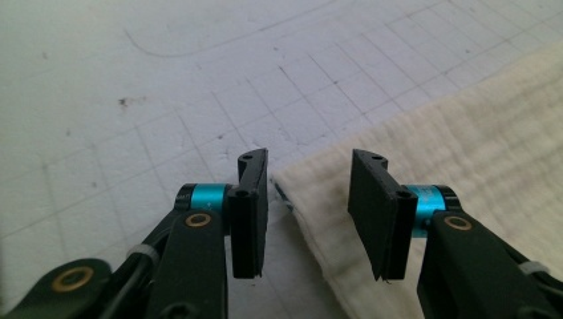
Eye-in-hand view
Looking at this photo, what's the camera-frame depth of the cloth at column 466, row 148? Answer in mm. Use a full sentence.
Seen from the camera, the cloth at column 466, row 148 lies at a depth of 137 mm.

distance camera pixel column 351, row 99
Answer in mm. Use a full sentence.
In this image, the depth of pixel column 351, row 99 is roughly 148 mm.

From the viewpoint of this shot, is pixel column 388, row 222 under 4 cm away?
nope

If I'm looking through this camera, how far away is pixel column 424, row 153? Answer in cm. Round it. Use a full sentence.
Pixel column 424, row 153 sits 13 cm from the camera.

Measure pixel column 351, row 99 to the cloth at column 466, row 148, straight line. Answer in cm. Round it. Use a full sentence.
Pixel column 351, row 99 and the cloth at column 466, row 148 sit about 6 cm from each other.

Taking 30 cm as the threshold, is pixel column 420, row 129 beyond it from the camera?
nope

